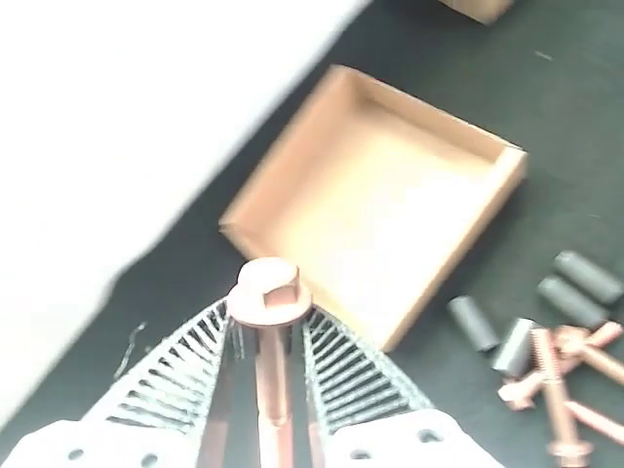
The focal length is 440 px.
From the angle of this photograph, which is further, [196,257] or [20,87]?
[196,257]

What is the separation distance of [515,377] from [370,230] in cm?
13.3

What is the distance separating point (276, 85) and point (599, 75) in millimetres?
247

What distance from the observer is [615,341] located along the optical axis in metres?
0.26

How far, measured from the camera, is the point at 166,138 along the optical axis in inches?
14.07

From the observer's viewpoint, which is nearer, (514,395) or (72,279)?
(514,395)

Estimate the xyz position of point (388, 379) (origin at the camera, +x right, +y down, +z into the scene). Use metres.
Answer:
(0.017, 0.031, 0.090)

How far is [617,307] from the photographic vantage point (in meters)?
0.26

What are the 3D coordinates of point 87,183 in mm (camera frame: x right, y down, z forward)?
(-163, -34, 337)

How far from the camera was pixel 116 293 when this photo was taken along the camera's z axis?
0.41m

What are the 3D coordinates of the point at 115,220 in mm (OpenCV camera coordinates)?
(-159, -7, 378)

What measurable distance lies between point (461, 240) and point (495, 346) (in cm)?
7.0

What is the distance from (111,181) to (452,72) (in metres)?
0.28

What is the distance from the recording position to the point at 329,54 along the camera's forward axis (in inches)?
15.52

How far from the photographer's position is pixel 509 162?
28.0 centimetres

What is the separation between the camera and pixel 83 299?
413 millimetres

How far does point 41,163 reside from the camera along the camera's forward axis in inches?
12.00

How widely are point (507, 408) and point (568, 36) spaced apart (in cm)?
25.8

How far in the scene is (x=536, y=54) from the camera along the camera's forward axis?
1.051 ft

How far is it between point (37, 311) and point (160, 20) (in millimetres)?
266

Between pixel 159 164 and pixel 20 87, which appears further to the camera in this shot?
pixel 159 164
